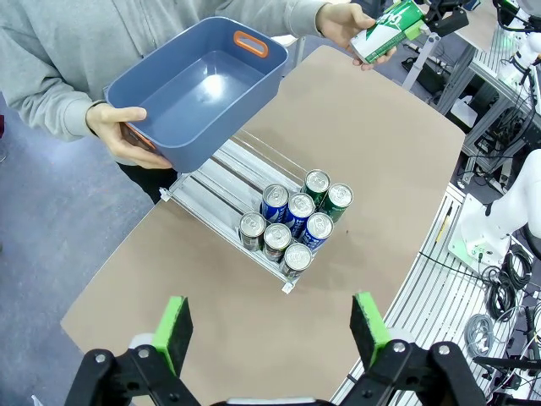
The point at column 381, row 267 is at a depth of 68.7 cm.
The actual distance between the point at column 381, row 267 and the point at column 247, row 199 is close to 36.3 cm.
The distance from the camera to the point at column 305, row 180 is 60.2 cm.
Along the optical axis, the point at column 60, row 144 lies beyond the point at column 112, row 268 by 111.5 cm.
Depth comparison of the point at column 63, row 247 and the point at column 457, row 296: the farther is the point at column 63, row 247.
